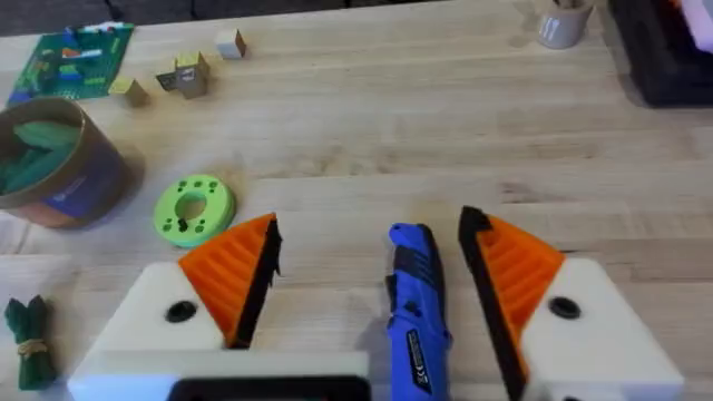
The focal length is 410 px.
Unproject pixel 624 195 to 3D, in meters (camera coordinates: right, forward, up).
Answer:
(0.287, 0.444, -0.001)

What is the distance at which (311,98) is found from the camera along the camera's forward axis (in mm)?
560

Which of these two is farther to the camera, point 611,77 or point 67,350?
point 611,77

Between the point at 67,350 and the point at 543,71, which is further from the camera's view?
the point at 543,71

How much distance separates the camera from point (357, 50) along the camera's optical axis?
597mm

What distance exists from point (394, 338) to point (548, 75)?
0.399 metres

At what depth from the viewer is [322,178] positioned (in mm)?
494

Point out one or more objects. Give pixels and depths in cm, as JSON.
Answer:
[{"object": "dark green vegetable", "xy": [28, 328], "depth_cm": 42.1}, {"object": "lime-green disc", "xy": [192, 208], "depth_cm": 48.6}, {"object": "bucket", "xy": [67, 179], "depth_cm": 42.4}, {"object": "cup", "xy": [559, 23], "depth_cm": 53.0}, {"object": "blue screwdriver", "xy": [414, 301], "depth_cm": 37.3}]

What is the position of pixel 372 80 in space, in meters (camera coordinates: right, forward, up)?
(0.016, 0.565, 0.158)

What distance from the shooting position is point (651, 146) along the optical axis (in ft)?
1.543

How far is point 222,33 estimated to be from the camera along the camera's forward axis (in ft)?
1.977

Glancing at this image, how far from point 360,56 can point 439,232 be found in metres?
0.295

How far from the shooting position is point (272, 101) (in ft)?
1.853

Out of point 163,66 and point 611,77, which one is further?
point 163,66

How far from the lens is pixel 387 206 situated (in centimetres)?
46.6

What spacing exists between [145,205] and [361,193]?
267 millimetres

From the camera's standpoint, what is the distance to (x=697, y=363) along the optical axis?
0.358m

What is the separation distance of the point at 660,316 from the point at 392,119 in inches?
13.84
